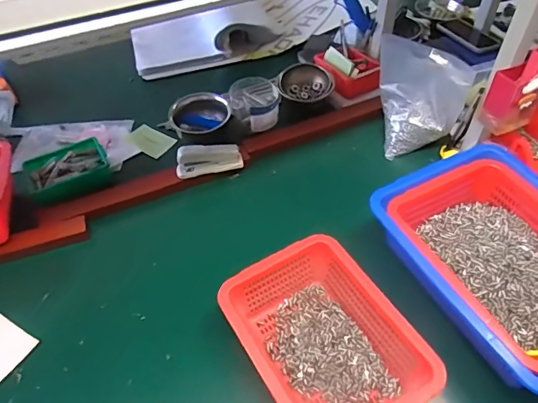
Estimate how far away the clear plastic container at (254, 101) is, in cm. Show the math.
Endpoints: (254, 76), (254, 133)
Physical size ≈ 11.5 cm
Apparent size = 133 - 76 = 57 px
Focal length ≈ 440 px
Depth = focal length · physical size / apparent size = 440 · 11.5 / 57 = 88.8 cm
